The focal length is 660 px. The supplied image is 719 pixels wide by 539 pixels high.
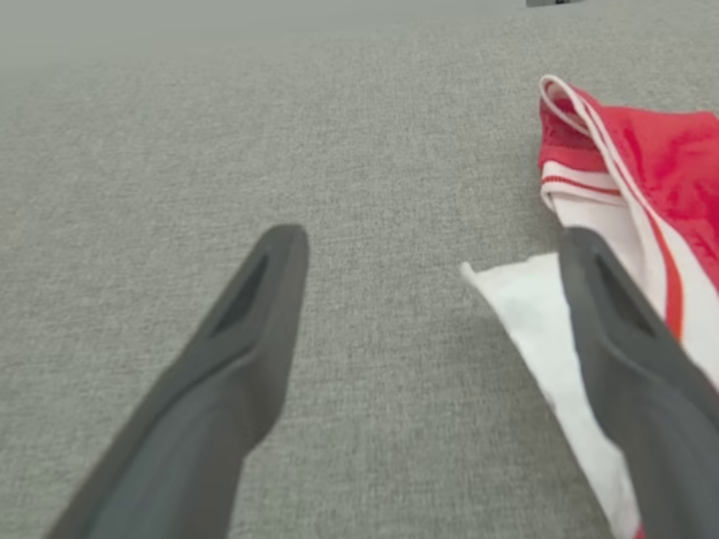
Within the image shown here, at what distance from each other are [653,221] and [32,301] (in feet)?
0.639

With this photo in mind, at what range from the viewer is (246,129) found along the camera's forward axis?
29.0 centimetres

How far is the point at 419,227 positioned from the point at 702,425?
15.6 cm

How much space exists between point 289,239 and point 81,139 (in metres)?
0.250

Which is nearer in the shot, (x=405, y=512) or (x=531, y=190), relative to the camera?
(x=405, y=512)

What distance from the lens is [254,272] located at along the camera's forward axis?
0.312 feet

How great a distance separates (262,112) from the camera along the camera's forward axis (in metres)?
0.300

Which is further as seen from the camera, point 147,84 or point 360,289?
point 147,84

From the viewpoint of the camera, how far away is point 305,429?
0.572ft

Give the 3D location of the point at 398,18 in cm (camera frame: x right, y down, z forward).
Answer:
(3.8, -25.3, 63.8)

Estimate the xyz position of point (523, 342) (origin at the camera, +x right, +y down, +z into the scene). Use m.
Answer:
(0.038, 0.017, 0.150)

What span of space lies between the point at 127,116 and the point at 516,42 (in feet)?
0.631

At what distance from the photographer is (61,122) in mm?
332

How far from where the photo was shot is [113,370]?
0.661ft

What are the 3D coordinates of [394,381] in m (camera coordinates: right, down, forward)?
(0.010, 0.029, 0.179)

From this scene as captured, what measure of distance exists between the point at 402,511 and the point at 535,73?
20.3 centimetres

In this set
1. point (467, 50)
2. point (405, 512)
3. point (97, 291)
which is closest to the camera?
point (405, 512)

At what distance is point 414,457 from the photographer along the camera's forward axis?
16.3 cm

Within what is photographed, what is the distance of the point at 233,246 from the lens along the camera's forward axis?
0.753 feet

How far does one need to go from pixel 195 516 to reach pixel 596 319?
0.051 metres

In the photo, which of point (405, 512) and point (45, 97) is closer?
point (405, 512)

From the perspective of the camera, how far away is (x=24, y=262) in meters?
0.247

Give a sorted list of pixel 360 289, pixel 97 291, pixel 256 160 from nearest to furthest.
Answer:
1. pixel 360 289
2. pixel 97 291
3. pixel 256 160
